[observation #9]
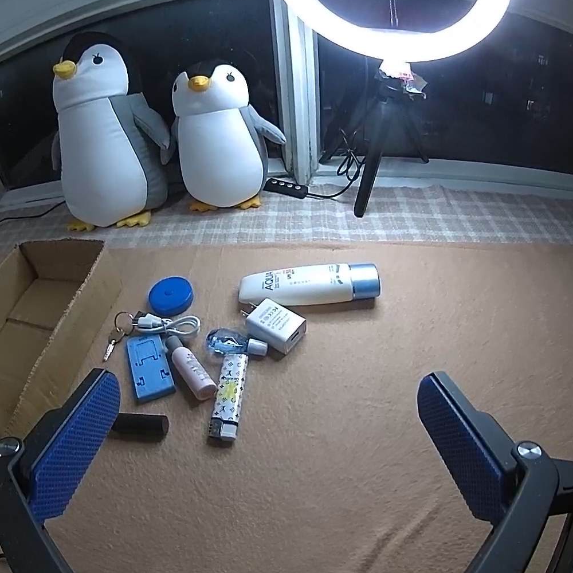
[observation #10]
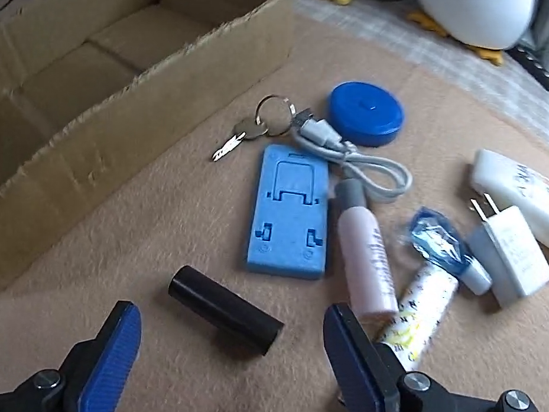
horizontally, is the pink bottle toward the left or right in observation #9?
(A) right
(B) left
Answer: (B)
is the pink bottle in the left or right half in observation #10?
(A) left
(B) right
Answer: (B)
